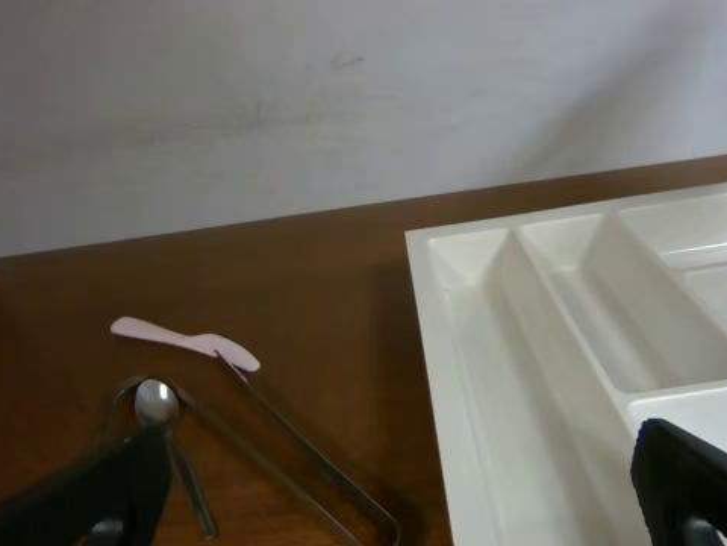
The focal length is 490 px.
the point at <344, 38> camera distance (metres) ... 0.538
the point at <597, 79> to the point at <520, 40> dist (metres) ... 0.102
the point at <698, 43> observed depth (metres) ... 0.516
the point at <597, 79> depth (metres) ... 0.541
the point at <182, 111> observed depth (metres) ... 0.584
